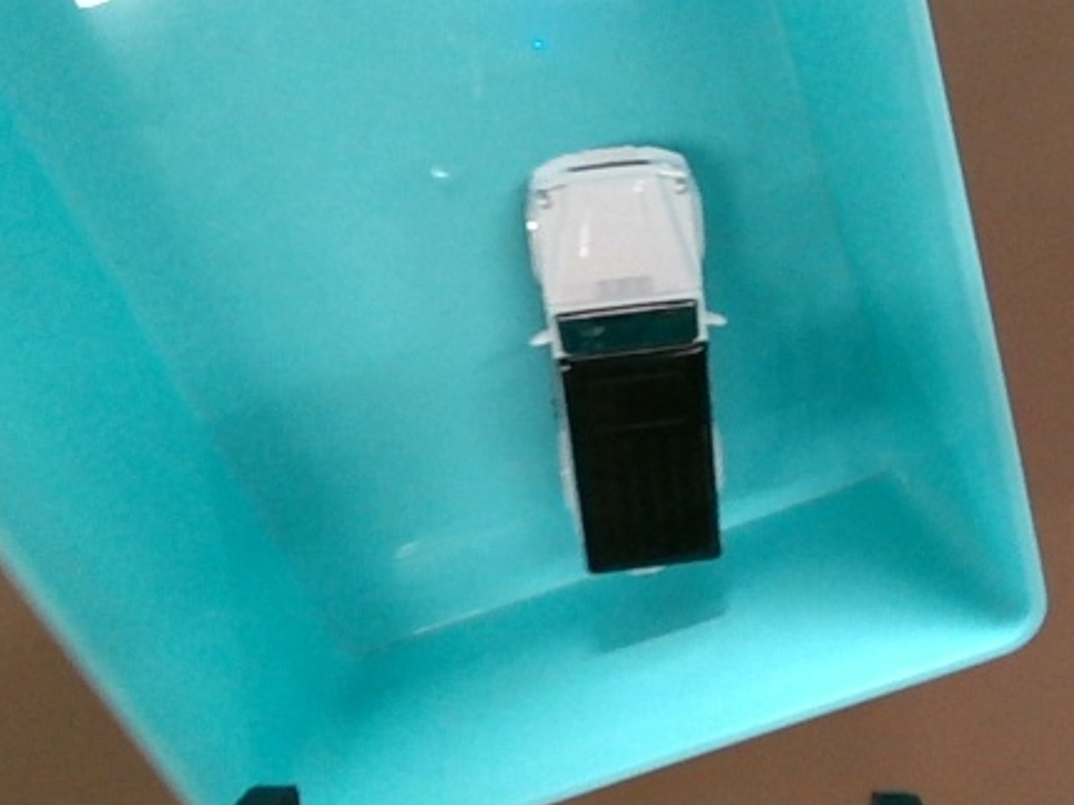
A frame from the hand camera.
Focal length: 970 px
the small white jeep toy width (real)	4.3 cm
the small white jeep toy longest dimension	12.9 cm
